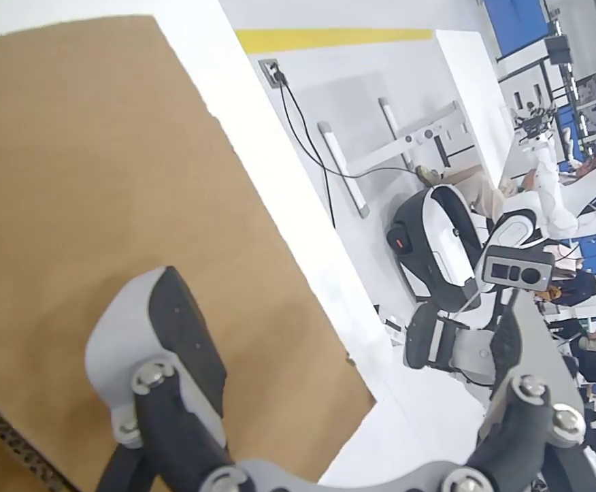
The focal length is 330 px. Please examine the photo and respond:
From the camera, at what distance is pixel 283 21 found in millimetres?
1660

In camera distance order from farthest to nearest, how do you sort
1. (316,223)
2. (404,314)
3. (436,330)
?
(404,314)
(316,223)
(436,330)

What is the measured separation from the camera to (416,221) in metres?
1.636

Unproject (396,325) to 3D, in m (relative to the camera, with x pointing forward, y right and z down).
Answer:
(1.570, 0.495, 0.401)

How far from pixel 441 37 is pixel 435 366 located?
1.211 metres

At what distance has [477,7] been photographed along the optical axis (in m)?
5.392

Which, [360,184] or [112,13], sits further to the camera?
[360,184]

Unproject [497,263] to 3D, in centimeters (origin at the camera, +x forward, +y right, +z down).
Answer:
(30.6, 20.2, 1.7)

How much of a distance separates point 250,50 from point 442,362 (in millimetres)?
1526

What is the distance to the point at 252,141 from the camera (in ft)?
1.378

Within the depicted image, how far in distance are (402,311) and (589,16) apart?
23.559 feet

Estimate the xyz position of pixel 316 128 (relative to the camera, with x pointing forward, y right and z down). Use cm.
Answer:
(162.9, 9.1, -56.6)

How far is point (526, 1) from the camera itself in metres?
5.285

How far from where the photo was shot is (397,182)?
6.612 feet

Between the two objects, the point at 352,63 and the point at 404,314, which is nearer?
the point at 404,314

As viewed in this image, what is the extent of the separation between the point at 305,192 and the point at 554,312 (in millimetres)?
5379

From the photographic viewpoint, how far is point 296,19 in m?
1.742

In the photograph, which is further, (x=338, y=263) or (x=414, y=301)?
(x=414, y=301)

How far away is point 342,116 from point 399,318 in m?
1.146

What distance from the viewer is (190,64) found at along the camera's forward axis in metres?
0.379

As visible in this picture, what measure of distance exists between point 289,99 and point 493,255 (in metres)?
1.421

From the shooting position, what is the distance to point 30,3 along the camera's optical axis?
11.06 inches

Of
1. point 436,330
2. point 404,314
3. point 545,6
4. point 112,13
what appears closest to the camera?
point 436,330
